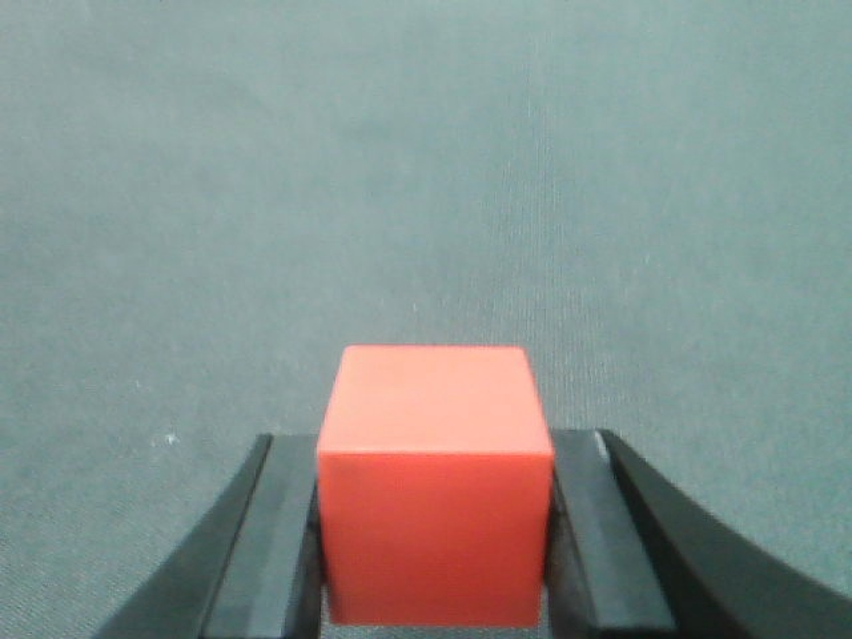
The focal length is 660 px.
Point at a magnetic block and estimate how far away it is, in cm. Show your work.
Pixel: (435, 449)
Opposite edges: (318, 484), (550, 487)
Size in pixels = √((550 − 318)² + (487 − 484)²) = 232 px
True size ≈ 3.3 cm
Distance = focal length × true size ÷ size in pixels = 660 × 3.3 ÷ 232 = 9.4 cm
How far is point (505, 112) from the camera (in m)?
0.517
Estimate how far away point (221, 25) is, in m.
0.665
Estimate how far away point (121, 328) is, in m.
0.367
